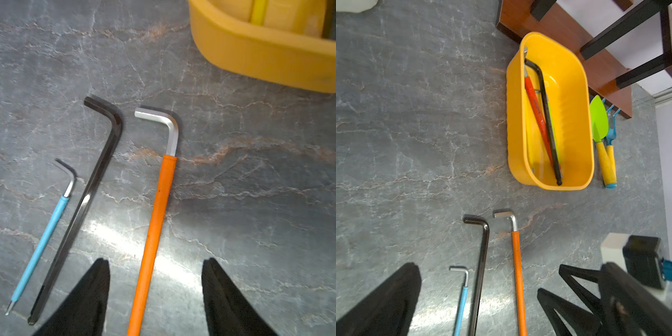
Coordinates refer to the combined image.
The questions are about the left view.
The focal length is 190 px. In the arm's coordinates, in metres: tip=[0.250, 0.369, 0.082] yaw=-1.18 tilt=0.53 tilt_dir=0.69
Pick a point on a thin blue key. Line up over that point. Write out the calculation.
Thin blue key: at (46, 238)
Going straight down, the gripper lands at: (166, 231)
Error right in the picture: about -0.110 m
Error up in the picture: about -0.011 m
Picture right, in the arm's axes = (cos(yaw), sin(yaw)) = (cos(-1.18), sin(-1.18)) = (0.381, -0.925)
Picture up, in the arm's axes = (-sin(yaw), cos(yaw)) = (0.925, 0.381)
Move = error right * picture right + error up * picture up = -0.110 * (0.381, -0.925) + (-0.011) * (0.925, 0.381) = (-0.052, 0.098) m
Target = tip + move = (0.250, 0.369) + (-0.052, 0.098) = (0.198, 0.467) m
Length of the move = sqrt((-0.052)^2 + 0.098^2) = 0.111 m
Lined up already (within 0.02 m)? 0.111 >= 0.02, so no
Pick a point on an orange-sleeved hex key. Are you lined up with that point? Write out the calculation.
Orange-sleeved hex key: at (157, 209)
Going straight down, the gripper lands at: (166, 231)
Error right in the picture: about -0.006 m
Error up in the picture: about 0.019 m
Picture right, in the arm's axes = (cos(yaw), sin(yaw)) = (cos(-1.18), sin(-1.18)) = (0.381, -0.925)
Picture up, in the arm's axes = (-sin(yaw), cos(yaw)) = (0.925, 0.381)
Move = error right * picture right + error up * picture up = -0.006 * (0.381, -0.925) + 0.019 * (0.925, 0.381) = (0.015, 0.013) m
Target = tip + move = (0.250, 0.369) + (0.015, 0.013) = (0.265, 0.382) m
Length of the move = sqrt(0.015^2 + 0.013^2) = 0.01985 m
Lined up (within 0.02 m)? 0.01985 < 0.02, so yes
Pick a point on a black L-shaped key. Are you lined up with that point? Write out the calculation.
Black L-shaped key: at (86, 198)
Going straight down, the gripper lands at: (166, 231)
Error right in the picture: about -0.071 m
Error up in the picture: about 0.025 m
Picture right, in the arm's axes = (cos(yaw), sin(yaw)) = (cos(-1.18), sin(-1.18)) = (0.381, -0.925)
Picture up, in the arm's axes = (-sin(yaw), cos(yaw)) = (0.925, 0.381)
Move = error right * picture right + error up * picture up = -0.071 * (0.381, -0.925) + 0.025 * (0.925, 0.381) = (-0.004, 0.075) m
Target = tip + move = (0.250, 0.369) + (-0.004, 0.075) = (0.246, 0.444) m
Length of the move = sqrt((-0.004)^2 + 0.075^2) = 0.075 m
Lined up (within 0.02 m)? 0.075 >= 0.02, so no
